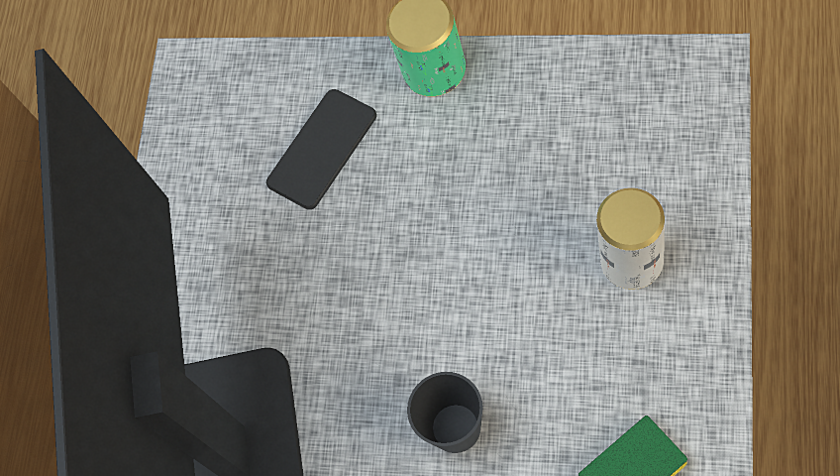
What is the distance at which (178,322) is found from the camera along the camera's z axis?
4.385 feet

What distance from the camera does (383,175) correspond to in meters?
1.498

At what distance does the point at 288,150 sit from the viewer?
4.985ft

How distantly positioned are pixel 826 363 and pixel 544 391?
87.2 centimetres

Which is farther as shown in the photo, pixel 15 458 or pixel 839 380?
pixel 839 380

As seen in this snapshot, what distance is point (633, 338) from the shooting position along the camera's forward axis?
4.531ft

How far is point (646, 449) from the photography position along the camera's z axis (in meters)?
1.312

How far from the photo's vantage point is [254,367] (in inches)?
56.13

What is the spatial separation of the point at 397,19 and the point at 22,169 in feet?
2.234

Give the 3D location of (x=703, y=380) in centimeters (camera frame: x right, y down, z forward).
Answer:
(28.8, 14.4, 135.3)

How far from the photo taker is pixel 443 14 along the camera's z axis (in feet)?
4.707

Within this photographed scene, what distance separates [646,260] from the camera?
132.6cm

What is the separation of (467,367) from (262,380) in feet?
0.720

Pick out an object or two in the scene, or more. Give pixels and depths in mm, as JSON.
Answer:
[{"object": "can", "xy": [631, 238], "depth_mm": 1293}, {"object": "phone", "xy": [321, 149], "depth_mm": 1513}]

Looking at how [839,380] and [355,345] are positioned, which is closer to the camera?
[355,345]

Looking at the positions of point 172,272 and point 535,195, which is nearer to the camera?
point 172,272

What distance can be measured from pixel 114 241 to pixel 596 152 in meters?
0.553

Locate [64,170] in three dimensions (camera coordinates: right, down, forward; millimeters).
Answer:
(-293, -56, 1099)
